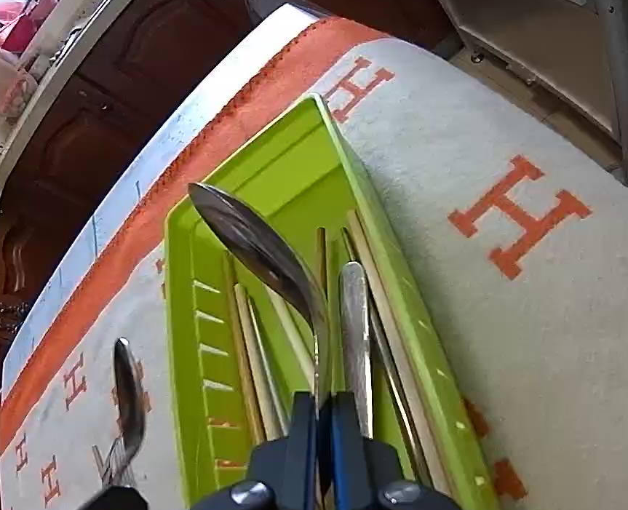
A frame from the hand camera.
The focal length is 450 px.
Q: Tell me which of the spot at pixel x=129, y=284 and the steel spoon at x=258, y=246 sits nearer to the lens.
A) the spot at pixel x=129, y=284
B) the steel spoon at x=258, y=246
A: B
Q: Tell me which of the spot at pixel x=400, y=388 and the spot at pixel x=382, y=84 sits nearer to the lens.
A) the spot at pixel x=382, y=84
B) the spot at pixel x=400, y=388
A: B
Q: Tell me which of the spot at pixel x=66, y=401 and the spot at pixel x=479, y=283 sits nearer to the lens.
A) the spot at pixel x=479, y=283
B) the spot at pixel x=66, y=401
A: A
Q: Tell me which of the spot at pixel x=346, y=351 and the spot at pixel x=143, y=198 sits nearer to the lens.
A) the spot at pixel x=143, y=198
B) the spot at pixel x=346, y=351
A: B
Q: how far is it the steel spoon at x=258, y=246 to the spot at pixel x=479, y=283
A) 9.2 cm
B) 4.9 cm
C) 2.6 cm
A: A
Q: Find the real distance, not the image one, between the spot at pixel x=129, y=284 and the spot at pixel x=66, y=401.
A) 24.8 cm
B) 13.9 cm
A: B
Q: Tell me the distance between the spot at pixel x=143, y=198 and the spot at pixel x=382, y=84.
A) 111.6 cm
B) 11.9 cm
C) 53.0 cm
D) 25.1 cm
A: D
